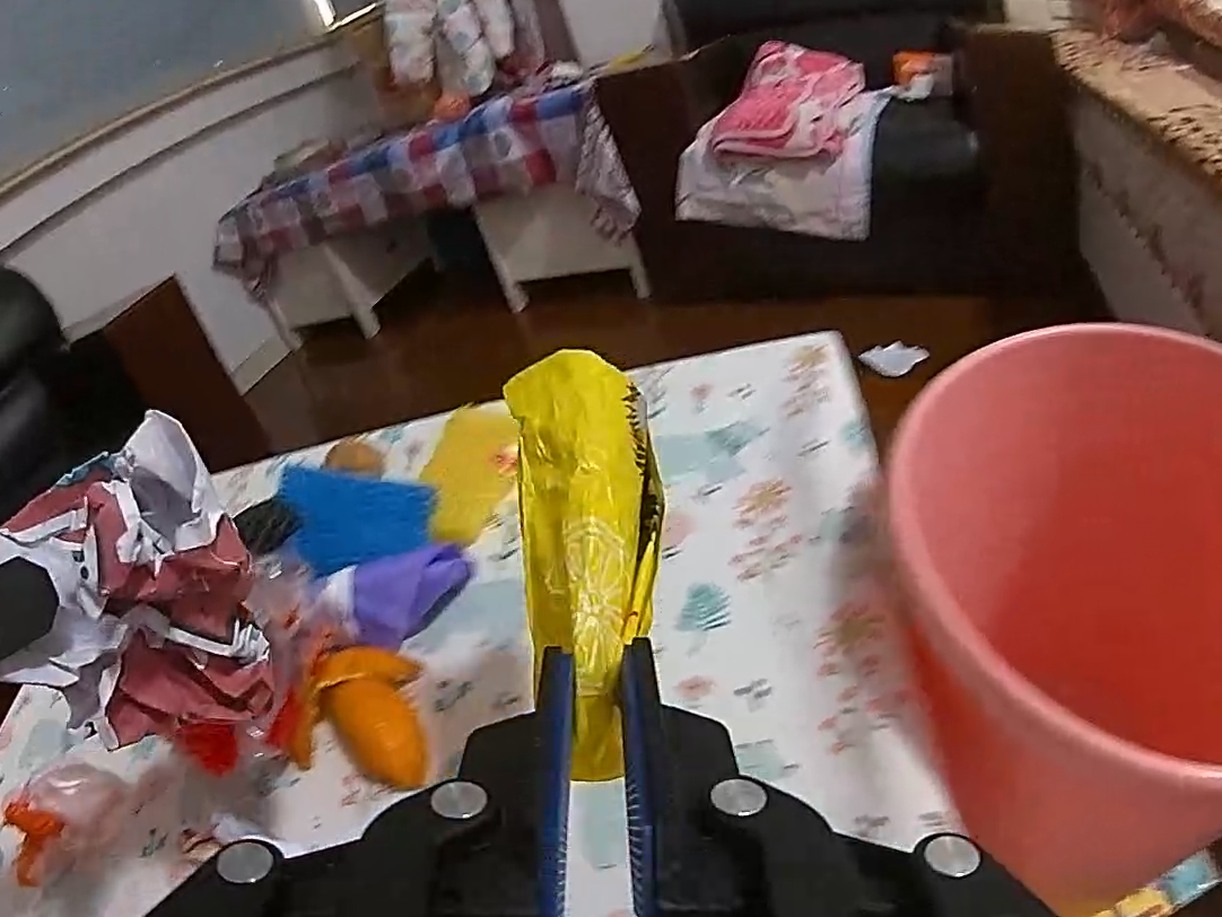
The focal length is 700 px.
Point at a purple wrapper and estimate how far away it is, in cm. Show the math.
Pixel: (409, 588)
Endpoints: (389, 557), (412, 636)
Span in the image = sqrt((412 - 389)**2 + (636 - 557)**2) = 82 px
Actual span ~ 3.4 cm
Depth = focal length * actual span / span in the image = 700 * 3.4 / 82 = 29.0 cm
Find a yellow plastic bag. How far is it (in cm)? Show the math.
Pixel: (590, 509)
Endpoints: (524, 570), (657, 556)
Span in the image = sqrt((657 - 524)**2 + (570 - 556)**2) = 134 px
Actual span ~ 2.8 cm
Depth = focal length * actual span / span in the image = 700 * 2.8 / 134 = 14.6 cm
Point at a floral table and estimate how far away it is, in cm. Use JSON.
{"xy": [748, 487], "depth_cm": 29.6}
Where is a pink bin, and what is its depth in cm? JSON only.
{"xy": [1154, 577], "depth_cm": 27.6}
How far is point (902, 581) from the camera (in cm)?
19.7
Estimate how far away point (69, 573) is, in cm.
12.3
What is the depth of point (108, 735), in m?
0.13
